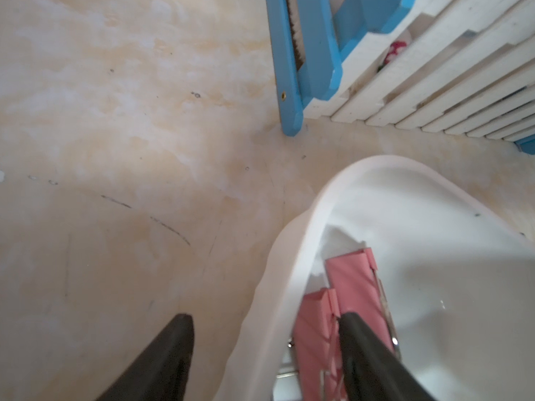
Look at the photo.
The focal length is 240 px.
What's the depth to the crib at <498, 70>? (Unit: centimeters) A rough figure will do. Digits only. 15
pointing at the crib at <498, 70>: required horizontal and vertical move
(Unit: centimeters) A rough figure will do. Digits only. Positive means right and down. (14, -8)
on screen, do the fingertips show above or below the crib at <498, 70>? below
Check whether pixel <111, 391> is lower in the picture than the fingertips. yes
